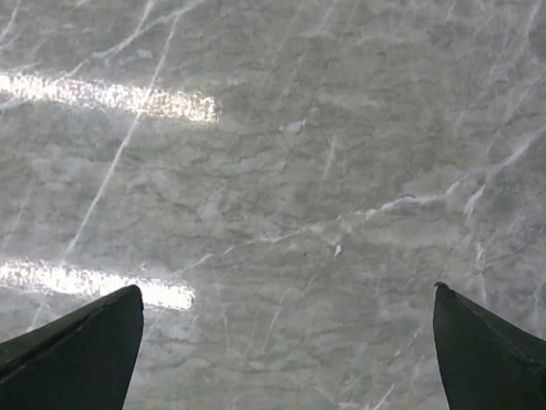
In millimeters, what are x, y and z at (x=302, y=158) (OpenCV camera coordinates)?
(19, -29, 325)

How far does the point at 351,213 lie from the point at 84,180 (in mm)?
177

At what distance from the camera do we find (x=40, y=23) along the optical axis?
33.6cm

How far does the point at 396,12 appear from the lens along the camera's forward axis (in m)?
0.31

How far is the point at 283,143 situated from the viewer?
1.068ft

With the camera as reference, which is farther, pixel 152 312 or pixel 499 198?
pixel 152 312

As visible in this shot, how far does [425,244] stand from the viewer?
321mm

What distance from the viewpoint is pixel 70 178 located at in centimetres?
34.2

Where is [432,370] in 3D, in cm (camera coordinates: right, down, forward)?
(10.7, 11.1, 32.7)

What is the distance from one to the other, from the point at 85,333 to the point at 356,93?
0.808ft

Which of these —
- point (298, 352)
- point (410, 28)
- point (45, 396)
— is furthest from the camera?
point (298, 352)

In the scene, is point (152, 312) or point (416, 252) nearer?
point (416, 252)

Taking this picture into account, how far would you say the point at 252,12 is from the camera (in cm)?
32.2

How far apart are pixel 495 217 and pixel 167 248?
0.703 feet

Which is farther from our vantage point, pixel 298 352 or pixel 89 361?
pixel 298 352

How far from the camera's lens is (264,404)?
341 mm

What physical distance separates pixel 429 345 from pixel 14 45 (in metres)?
0.33

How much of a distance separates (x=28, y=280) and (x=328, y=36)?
0.842 feet

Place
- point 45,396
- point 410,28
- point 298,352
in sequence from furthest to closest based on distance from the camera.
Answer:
point 298,352 > point 410,28 > point 45,396

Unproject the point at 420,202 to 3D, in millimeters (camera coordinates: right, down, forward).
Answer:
(95, -1, 319)

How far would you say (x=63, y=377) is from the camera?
0.10m

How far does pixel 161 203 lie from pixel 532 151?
0.24 meters

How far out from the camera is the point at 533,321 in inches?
12.51
